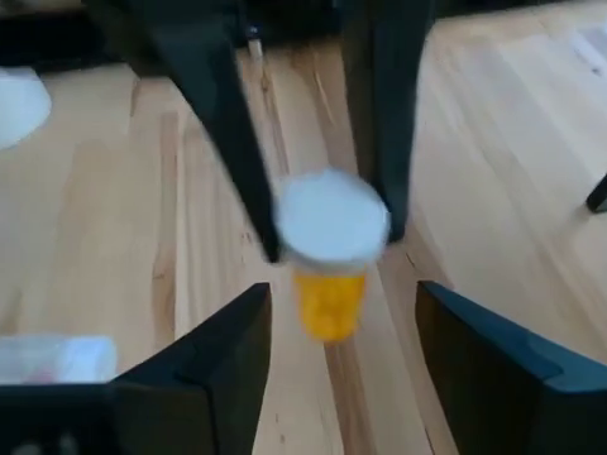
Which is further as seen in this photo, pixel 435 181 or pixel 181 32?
pixel 435 181

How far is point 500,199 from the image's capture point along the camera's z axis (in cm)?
29.6

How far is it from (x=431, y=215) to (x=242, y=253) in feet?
0.448

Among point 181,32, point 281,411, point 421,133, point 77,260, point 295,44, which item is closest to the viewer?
point 181,32

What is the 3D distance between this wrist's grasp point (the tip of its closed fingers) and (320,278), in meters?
0.015

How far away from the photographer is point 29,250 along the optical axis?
295mm

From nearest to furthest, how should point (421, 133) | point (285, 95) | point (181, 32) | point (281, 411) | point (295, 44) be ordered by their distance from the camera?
1. point (181, 32)
2. point (281, 411)
3. point (421, 133)
4. point (285, 95)
5. point (295, 44)

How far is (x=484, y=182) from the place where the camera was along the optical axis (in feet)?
1.002

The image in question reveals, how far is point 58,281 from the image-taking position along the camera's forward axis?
279 millimetres

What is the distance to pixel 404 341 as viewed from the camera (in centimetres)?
24.1

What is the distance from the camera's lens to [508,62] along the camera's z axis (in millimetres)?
386

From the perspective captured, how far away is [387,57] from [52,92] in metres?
0.417

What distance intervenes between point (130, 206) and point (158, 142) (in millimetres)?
69

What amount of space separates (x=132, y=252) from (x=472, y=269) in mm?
232

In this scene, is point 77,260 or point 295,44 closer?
point 77,260

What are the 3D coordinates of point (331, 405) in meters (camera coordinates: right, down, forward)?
(0.016, 0.098, 0.224)

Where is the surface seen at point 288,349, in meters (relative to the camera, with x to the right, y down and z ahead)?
(-0.008, 0.072, 0.243)

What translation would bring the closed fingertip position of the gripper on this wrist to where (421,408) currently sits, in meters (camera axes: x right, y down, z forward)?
(0.051, 0.079, 0.111)

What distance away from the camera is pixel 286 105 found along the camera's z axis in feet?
1.211

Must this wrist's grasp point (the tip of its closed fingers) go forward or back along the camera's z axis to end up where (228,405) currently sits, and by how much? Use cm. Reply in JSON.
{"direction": "back", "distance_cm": 4.2}

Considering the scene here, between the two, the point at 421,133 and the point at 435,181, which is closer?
the point at 435,181

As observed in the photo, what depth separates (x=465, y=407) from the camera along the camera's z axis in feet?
0.262

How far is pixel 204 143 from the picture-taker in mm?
348

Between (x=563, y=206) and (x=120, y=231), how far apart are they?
1.051 feet

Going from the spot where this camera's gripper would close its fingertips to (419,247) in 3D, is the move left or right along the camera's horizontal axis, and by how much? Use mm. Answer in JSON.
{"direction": "right", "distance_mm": 66}

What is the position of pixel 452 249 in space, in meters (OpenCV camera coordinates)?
(0.100, 0.015, 0.275)

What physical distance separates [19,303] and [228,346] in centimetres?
26.8
